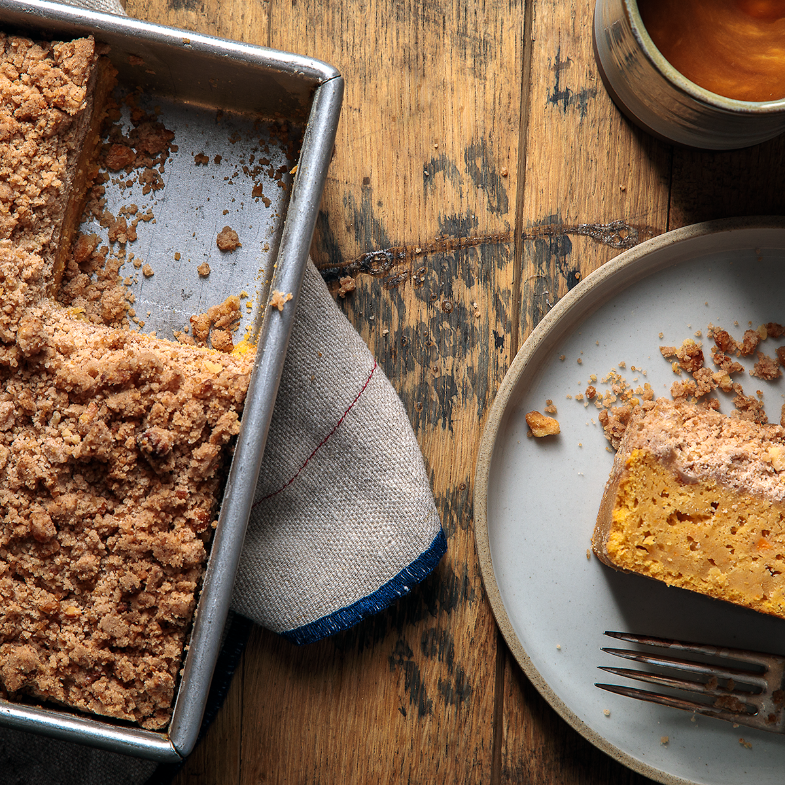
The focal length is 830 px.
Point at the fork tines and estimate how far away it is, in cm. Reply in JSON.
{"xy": [710, 674], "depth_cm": 24.9}
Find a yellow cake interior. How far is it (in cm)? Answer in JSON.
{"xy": [736, 549], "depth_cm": 24.1}
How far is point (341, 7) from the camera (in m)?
0.267
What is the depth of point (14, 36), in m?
0.237
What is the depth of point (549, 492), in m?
0.260
